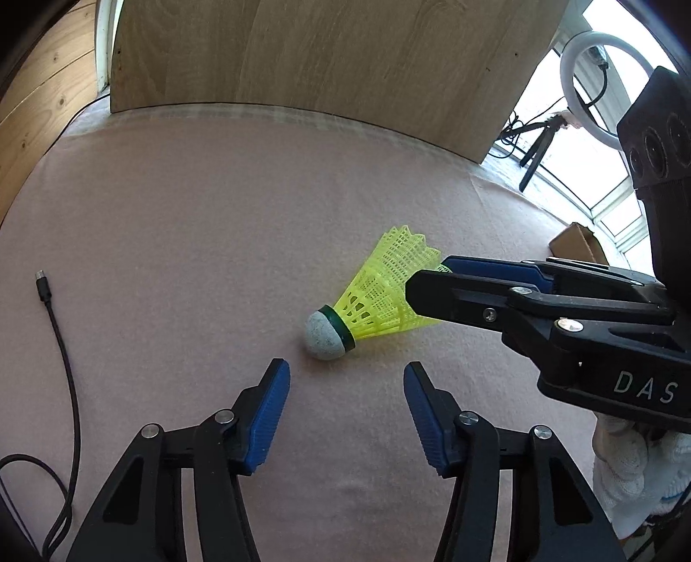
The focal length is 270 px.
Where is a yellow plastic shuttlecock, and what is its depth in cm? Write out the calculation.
Pixel: (372, 307)
Endpoints: (338, 357), (436, 249)
Size in pixels = √((436 - 338)² + (357 - 249)²) = 146 px
Physical size ≈ 7.5 cm
Distance = focal length × physical size / size in pixels = 270 × 7.5 / 146 = 13.9 cm
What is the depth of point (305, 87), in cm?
23.6
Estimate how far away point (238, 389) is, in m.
0.12
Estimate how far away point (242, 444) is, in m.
0.06
